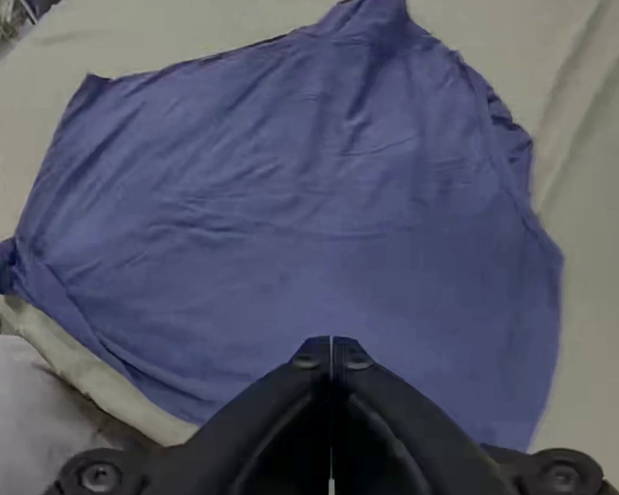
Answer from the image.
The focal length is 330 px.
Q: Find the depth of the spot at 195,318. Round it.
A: 25 centimeters.
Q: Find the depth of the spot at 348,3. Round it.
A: 37 centimeters.
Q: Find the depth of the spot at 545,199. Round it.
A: 24 centimeters.
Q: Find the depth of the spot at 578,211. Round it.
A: 23 centimeters.
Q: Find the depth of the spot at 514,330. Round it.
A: 21 centimeters.
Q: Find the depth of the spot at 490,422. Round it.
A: 19 centimeters.
